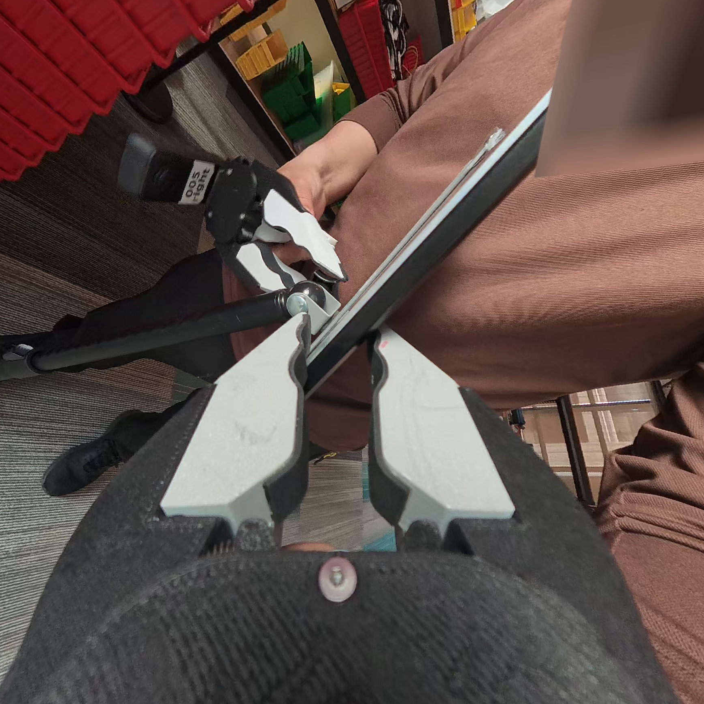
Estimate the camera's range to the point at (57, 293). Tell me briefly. 90.1 centimetres.
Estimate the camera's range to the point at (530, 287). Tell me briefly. 25.4 centimetres.
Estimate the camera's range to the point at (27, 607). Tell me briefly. 76.0 centimetres.
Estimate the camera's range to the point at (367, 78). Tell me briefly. 174.5 centimetres.
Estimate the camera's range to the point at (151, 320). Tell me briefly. 55.6 centimetres.
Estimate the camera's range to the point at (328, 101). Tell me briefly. 206.7 centimetres.
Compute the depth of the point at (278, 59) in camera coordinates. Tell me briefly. Looks like 172.3 centimetres.
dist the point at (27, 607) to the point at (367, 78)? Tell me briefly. It's about 246.4 centimetres.
